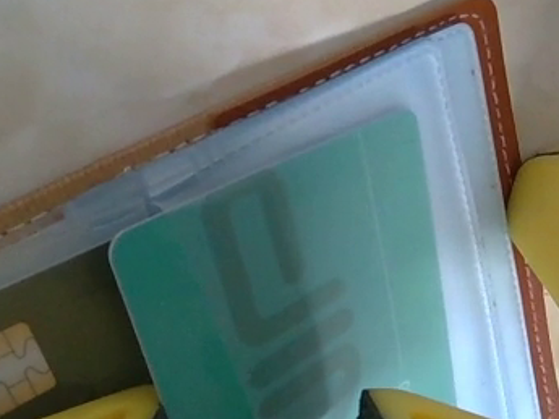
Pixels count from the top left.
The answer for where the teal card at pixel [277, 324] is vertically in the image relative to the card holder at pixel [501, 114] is down.
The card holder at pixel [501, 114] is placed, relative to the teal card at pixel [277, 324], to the right in this shot.
